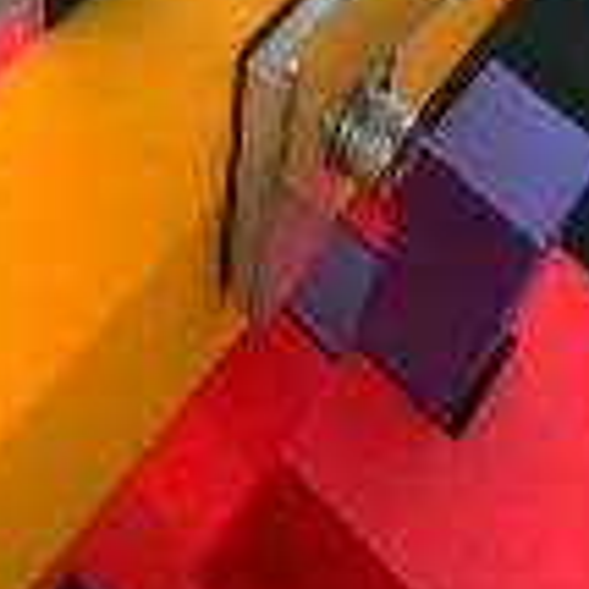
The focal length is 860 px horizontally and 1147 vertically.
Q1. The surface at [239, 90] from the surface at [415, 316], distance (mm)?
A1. Roughly 111 millimetres.

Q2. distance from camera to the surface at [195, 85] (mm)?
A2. About 133 millimetres from the camera.

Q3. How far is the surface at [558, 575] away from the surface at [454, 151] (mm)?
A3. Roughly 82 millimetres.

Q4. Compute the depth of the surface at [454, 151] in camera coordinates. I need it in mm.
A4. Maybe 195 millimetres.

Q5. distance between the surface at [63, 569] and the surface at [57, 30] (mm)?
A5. Best guess: 105 millimetres.

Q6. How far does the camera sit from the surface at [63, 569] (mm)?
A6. About 197 millimetres from the camera.

